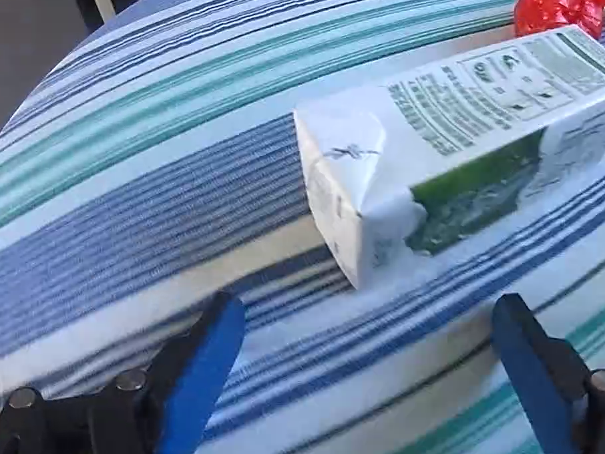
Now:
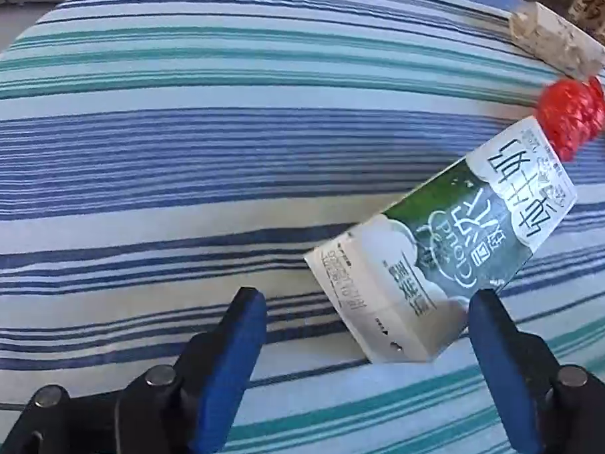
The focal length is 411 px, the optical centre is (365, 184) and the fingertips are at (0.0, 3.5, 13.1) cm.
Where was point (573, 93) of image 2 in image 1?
out of view
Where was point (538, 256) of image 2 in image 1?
[577, 190]
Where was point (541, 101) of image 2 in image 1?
[518, 15]
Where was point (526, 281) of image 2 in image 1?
[572, 228]
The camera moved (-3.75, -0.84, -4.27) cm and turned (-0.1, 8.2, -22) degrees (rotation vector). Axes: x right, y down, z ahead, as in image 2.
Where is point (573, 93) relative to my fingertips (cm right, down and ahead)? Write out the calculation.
Match in image 1: out of view, so can't triangulate
Depth ≈ 28.6 cm
Right of the camera ≈ 16.3 cm
Down from the camera ≈ -7.1 cm
Offset = (right, down, depth) − fingertips = (16.3, -7.1, 28.6) − (0.0, 3.5, 13.1) = (16.3, -10.6, 15.5) cm
Between the fingers? no
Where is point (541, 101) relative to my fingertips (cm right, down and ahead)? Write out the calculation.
Match in image 1: (518, 15)
Lens distortion: too large to triangulate
Depth ≈ 28.4 cm
Right of the camera ≈ 13.2 cm
Down from the camera ≈ -6.2 cm
Offset = (right, down, depth) − fingertips = (13.2, -6.2, 28.4) − (0.0, 3.5, 13.1) = (13.2, -9.7, 15.3) cm
Between the fingers? no
